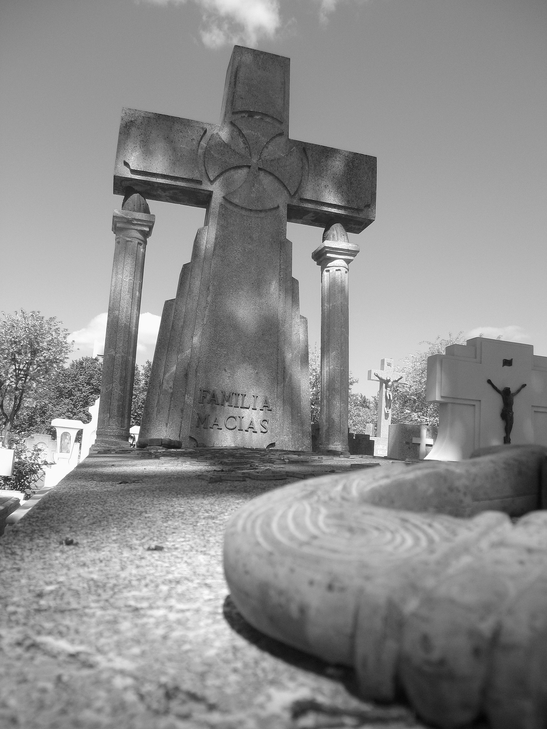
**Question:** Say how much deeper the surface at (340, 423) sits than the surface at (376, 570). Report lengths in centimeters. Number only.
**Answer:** 241

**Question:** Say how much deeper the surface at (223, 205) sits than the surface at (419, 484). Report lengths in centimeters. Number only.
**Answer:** 213

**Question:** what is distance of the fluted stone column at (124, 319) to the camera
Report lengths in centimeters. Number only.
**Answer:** 378

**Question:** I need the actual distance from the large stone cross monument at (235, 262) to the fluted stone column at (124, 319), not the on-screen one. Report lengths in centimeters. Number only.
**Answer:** 57

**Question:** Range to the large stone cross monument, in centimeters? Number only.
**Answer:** 383

